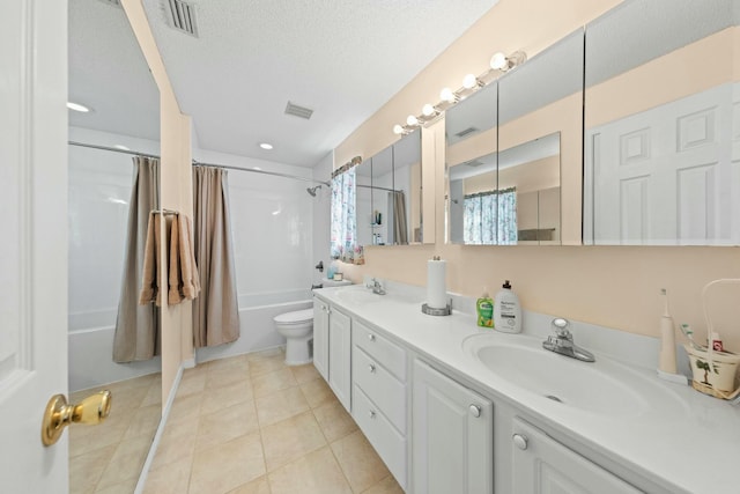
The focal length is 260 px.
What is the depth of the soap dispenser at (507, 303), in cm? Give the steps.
Endpoints: (507, 279), (507, 333)
Physical span: about 23.5 cm
Span in pixels = 333 - 279 = 54 px
Depth = focal length * physical span / span in pixels = 260 * 23.5 / 54 = 113.1 cm
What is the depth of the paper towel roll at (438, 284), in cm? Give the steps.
Endpoints: (436, 258), (436, 309)
Physical span: about 27.9 cm
Span in pixels = 309 - 258 = 51 px
Depth = focal length * physical span / span in pixels = 260 * 27.9 / 51 = 142.2 cm
